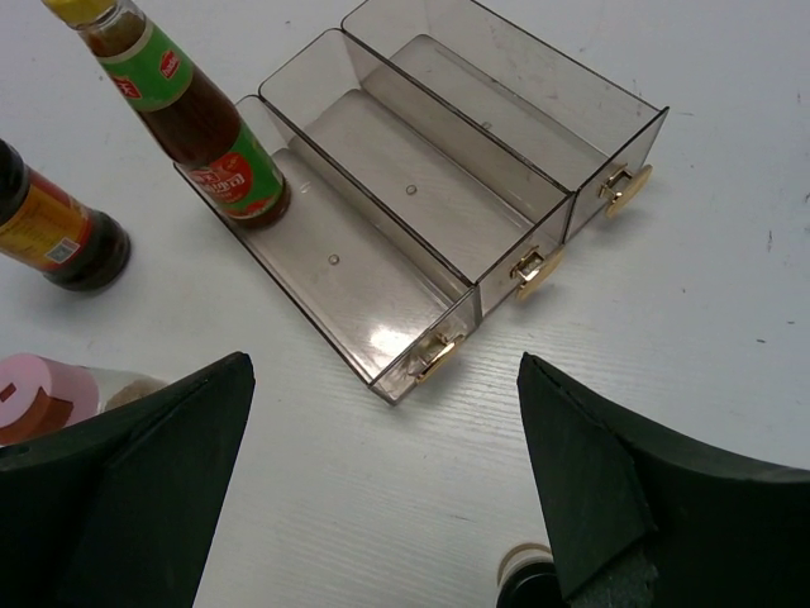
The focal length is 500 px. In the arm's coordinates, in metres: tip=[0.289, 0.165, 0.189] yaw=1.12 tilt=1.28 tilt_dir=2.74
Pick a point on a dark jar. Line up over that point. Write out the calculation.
Dark jar: at (57, 229)
Where the gripper would land: (445, 444)
Error right in the picture ≈ -0.253 m
Error up in the picture ≈ 0.135 m
Picture right, in the arm's axes = (cos(yaw), sin(yaw)) = (cos(1.12), sin(1.12)) = (0.436, 0.900)
Picture up, in the arm's axes = (-sin(yaw), cos(yaw)) = (-0.900, 0.436)
Move = error right · picture right + error up · picture up = -0.253 · (0.436, 0.900) + 0.135 · (-0.900, 0.436) = (-0.232, -0.169) m
Target = tip + move = (0.289, 0.165) + (-0.232, -0.169) = (0.057, -0.004) m
Length of the move = √((-0.232)² + (-0.169)²) = 0.287 m
Lined up before the move (within 0.02 m)? 0.287 ≥ 0.02, so no
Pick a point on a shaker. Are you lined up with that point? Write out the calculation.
Shaker: at (51, 394)
Where the gripper would land: (445, 444)
Error right in the picture ≈ -0.187 m
Error up in the picture ≈ 0.013 m
Picture right, in the arm's axes = (cos(yaw), sin(yaw)) = (cos(1.12), sin(1.12)) = (0.436, 0.900)
Picture up, in the arm's axes = (-sin(yaw), cos(yaw)) = (-0.900, 0.436)
Move = error right · picture right + error up · picture up = -0.187 · (0.436, 0.900) + 0.013 · (-0.900, 0.436) = (-0.093, -0.163) m
Target = tip + move = (0.289, 0.165) + (-0.093, -0.163) = (0.196, 0.002) m
Length of the move = √((-0.093)² + (-0.163)²) = 0.188 m
Lined up (within 0.02 m)? 0.188 ≥ 0.02, so no
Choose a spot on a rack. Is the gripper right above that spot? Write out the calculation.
Rack: at (454, 190)
Where the gripper would land: (445, 444)
Error right in the picture ≈ 0.012 m
Error up in the picture ≈ 0.181 m
Picture right, in the arm's axes = (cos(yaw), sin(yaw)) = (cos(1.12), sin(1.12)) = (0.436, 0.900)
Picture up, in the arm's axes = (-sin(yaw), cos(yaw)) = (-0.900, 0.436)
Move = error right · picture right + error up · picture up = 0.012 · (0.436, 0.900) + 0.181 · (-0.900, 0.436) = (-0.158, 0.090) m
Target = tip + move = (0.289, 0.165) + (-0.158, 0.090) = (0.131, 0.255) m
Length of the move = √((-0.158)² + 0.090²) = 0.182 m
Lined up (within 0.02 m)? 0.182 ≥ 0.02, so no
